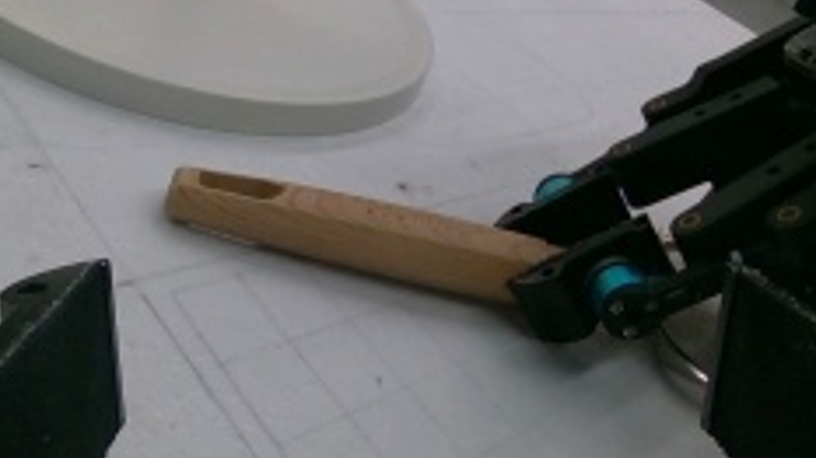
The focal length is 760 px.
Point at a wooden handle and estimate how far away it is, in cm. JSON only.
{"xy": [418, 246], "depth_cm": 21.0}
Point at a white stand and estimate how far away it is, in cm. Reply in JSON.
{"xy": [250, 33], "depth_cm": 27.9}
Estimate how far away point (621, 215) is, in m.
0.236
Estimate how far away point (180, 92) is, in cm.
23.6
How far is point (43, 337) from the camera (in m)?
0.079
